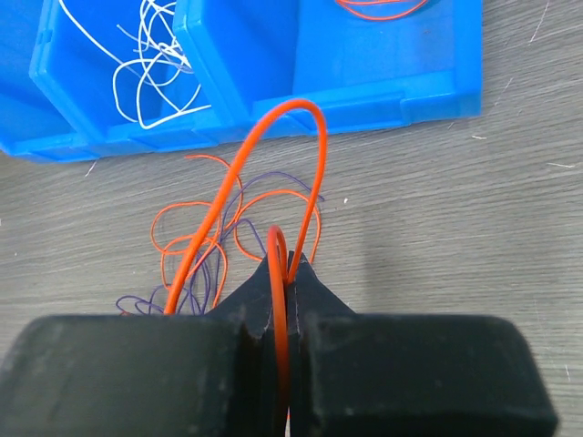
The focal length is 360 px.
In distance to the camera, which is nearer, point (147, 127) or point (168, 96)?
point (147, 127)

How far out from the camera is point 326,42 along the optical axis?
11.35 inches

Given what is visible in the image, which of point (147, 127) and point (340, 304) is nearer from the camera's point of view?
point (340, 304)

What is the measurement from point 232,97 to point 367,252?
0.14m

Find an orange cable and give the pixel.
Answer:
[236,165]

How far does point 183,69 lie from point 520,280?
0.31m

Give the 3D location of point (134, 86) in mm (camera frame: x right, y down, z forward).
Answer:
(-150, -125, 334)

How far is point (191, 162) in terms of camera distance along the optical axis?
0.34m

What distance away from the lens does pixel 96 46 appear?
30.1cm

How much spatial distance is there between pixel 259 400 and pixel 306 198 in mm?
216

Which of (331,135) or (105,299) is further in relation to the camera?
(105,299)

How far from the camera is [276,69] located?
0.27 metres

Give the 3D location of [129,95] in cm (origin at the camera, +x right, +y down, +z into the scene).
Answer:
(-15.2, -11.5, 33.0)

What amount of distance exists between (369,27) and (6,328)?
1.676 ft

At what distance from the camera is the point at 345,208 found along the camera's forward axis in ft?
0.85

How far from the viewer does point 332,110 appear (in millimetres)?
222

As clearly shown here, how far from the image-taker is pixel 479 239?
0.22 meters

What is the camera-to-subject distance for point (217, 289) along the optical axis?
296 millimetres
